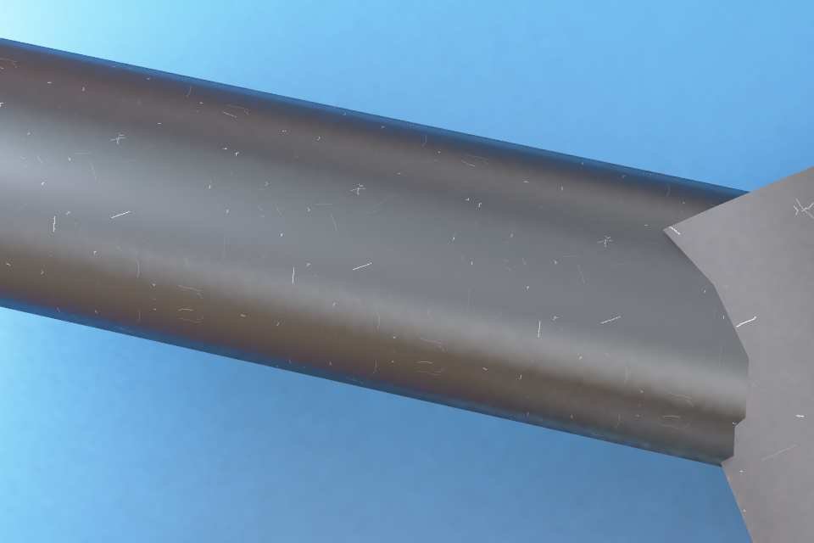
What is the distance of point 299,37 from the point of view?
0.89 meters

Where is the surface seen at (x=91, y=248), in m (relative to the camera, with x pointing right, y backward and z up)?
(-0.075, -0.582, 0.006)

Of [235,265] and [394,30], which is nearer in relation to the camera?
[235,265]

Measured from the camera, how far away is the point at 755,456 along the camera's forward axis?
0.56m

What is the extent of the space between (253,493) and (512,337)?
1.086ft

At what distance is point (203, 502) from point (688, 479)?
17.3 centimetres

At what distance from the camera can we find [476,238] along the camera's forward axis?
566 millimetres

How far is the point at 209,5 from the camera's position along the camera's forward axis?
89.1 centimetres

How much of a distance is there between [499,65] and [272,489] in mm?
173

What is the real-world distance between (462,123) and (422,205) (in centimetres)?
32.0

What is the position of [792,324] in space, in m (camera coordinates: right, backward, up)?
(0.086, -0.548, -0.012)

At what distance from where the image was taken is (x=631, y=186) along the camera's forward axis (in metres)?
0.58

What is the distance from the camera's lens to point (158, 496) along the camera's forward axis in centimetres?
88.2

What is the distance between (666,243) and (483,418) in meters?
0.33

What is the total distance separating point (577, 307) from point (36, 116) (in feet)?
0.45

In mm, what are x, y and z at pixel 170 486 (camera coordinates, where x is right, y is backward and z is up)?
(-85, -882, -77)

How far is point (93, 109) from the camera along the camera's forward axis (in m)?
0.59

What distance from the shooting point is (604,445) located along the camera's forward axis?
88.1 centimetres

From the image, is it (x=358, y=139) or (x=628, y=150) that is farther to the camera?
(x=628, y=150)

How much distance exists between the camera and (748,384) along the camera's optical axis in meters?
0.56
